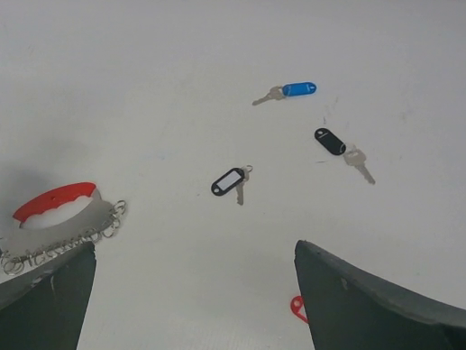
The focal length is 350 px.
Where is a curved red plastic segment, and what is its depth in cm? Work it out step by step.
Pixel: (50, 199)
Edge pixels: (12, 215), (95, 184)
Size in the image = √((95 - 12)² + (215 - 184)²) = 89 px
Real size ≈ 11.9 cm
Depth = focal length · real size / size in the image = 350 · 11.9 / 89 = 46.8 cm
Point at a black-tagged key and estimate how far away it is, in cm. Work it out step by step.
Pixel: (327, 140)
Edge pixels: (317, 129), (342, 154)
Size in the image = √((342 - 317)² + (154 - 129)²) = 35 px
Real size ≈ 4.8 cm
Depth = focal length · real size / size in the image = 350 · 4.8 / 35 = 48.0 cm
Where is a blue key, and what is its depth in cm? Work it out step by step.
Pixel: (303, 88)
Edge pixels: (282, 91), (316, 87)
Size in the image = √((316 - 282)² + (91 - 87)²) = 34 px
Real size ≈ 4.9 cm
Depth = focal length · real size / size in the image = 350 · 4.9 / 34 = 50.4 cm
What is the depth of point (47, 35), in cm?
65.2
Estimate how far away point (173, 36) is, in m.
0.598
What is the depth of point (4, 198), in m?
0.488
